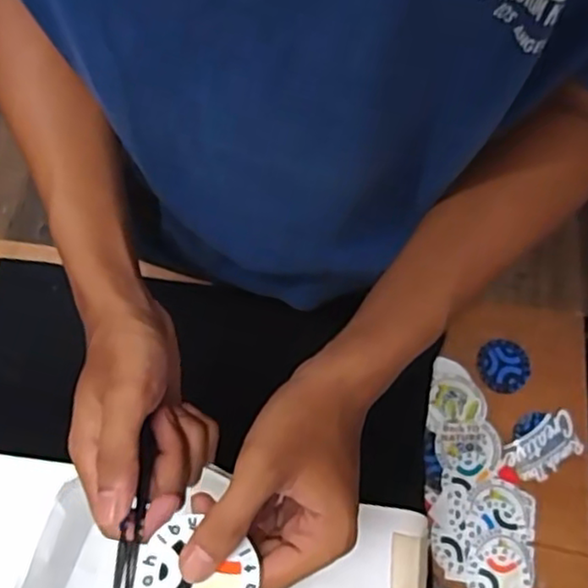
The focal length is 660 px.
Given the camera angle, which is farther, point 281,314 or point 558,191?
point 281,314

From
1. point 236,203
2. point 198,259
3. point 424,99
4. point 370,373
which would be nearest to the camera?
point 424,99

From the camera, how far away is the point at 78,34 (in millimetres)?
348

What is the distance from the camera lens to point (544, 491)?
0.692 m

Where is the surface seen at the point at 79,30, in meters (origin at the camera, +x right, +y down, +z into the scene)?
(-0.114, -0.140, 0.345)

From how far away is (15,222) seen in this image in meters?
1.596

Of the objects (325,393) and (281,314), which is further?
(281,314)

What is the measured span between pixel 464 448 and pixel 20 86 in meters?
0.526

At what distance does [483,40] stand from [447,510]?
0.501 m

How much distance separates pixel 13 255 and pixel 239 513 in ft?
1.730

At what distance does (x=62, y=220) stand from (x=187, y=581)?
0.709 ft

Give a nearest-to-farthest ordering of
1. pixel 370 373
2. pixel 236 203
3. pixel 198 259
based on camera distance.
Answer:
1. pixel 370 373
2. pixel 236 203
3. pixel 198 259

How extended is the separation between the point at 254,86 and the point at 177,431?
19.4 centimetres

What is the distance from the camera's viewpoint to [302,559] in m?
0.343

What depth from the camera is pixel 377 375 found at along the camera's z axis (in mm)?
372

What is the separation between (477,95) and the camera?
32.2 cm

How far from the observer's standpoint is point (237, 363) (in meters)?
0.634

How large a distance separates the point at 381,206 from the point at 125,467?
8.60 inches

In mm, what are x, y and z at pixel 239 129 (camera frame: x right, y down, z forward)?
(-31, -92, 368)

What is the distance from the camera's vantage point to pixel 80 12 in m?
0.332

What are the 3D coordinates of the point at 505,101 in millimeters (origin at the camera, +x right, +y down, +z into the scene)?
(103, -94, 324)

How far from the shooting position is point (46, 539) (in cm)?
43.8
